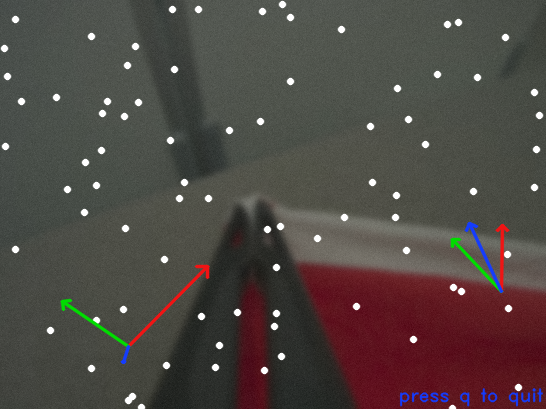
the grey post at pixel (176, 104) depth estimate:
45.2 cm
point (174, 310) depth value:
15.0 cm
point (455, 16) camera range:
59.7 cm
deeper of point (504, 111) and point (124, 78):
Point (124, 78)
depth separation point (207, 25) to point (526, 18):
30.5 cm
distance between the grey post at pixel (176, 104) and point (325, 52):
29.4 cm
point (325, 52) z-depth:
51.9 cm
